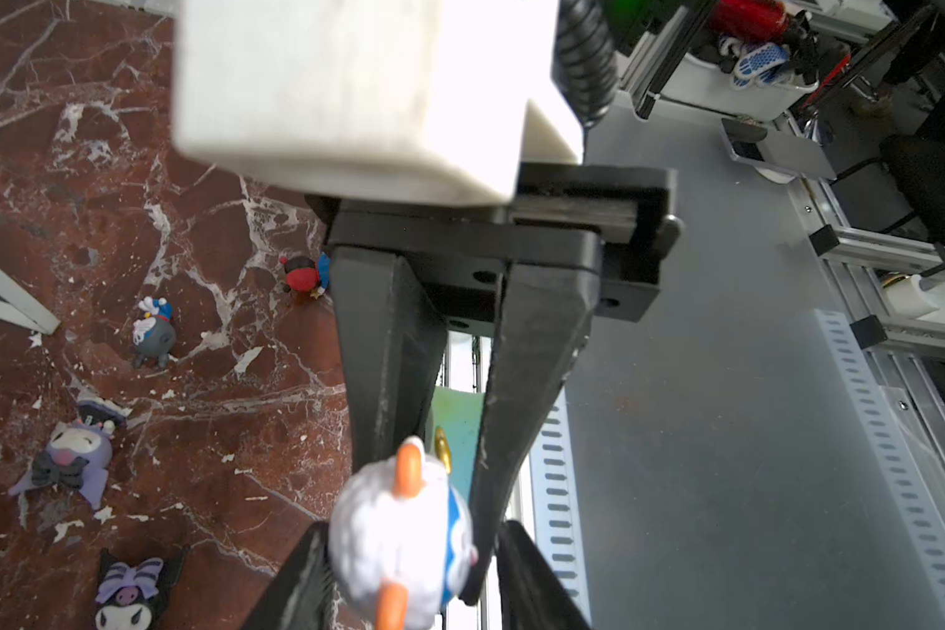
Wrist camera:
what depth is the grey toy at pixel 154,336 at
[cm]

I'd say 31.9 cm.

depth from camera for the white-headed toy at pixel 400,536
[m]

0.077 m from the camera.

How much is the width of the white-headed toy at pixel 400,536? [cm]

It measures about 2.8 cm.

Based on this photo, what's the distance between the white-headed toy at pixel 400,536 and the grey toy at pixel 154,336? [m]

I'd say 0.312 m.

